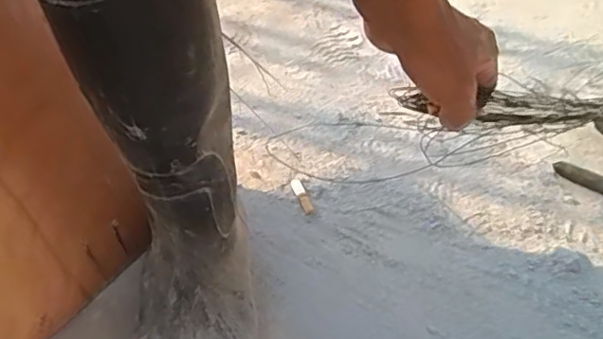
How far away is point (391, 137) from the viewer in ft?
2.29

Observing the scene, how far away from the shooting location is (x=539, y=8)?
2.914 ft

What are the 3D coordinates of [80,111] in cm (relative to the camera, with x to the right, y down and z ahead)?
(-17.8, -4.6, 49.7)

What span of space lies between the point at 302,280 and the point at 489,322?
0.17 m

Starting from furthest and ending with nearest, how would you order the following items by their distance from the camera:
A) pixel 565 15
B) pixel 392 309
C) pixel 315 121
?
pixel 565 15
pixel 315 121
pixel 392 309

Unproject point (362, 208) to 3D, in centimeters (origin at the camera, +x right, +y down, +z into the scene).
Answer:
(6.3, 4.1, 62.7)

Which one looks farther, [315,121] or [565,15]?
[565,15]

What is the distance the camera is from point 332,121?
0.72m

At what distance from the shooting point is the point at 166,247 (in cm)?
47.1

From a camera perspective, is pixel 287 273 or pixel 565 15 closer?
pixel 287 273

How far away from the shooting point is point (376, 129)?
70.6 cm

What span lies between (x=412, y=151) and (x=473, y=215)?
0.10 m

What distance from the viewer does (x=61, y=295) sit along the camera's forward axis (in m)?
0.52

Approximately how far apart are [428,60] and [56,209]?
0.32 m

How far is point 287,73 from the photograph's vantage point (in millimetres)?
776

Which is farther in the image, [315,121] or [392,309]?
[315,121]

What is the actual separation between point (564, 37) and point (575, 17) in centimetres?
6.5

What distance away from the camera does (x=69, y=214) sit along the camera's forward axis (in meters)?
0.51

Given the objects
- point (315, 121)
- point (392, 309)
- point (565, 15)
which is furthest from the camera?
point (565, 15)

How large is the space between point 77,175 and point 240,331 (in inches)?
7.33

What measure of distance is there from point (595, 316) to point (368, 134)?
11.77 inches

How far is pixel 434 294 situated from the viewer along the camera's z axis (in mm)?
558

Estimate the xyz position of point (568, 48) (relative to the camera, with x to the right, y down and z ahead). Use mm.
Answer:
(355, -159, 822)
